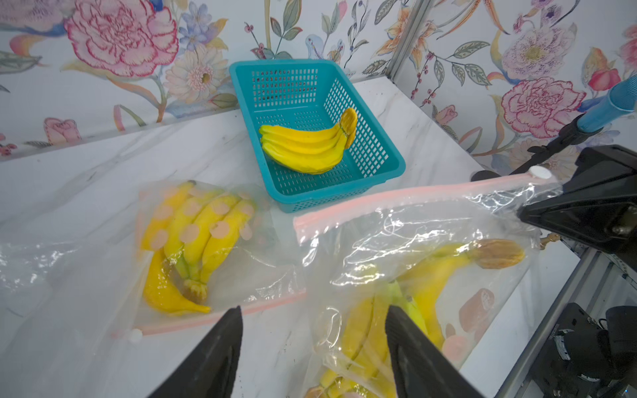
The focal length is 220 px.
In camera coordinates, the point at (158, 351) has a depth of 290mm.
In camera coordinates, the point at (492, 125) has a depth of 644mm.
In camera coordinates, the point at (460, 89) has a depth of 680mm.
In camera coordinates, the point at (223, 339) has a depth of 77mm.
In camera coordinates, the point at (387, 93) has a depth of 728mm.
In camera coordinates, the point at (424, 369) has a depth of 66mm.
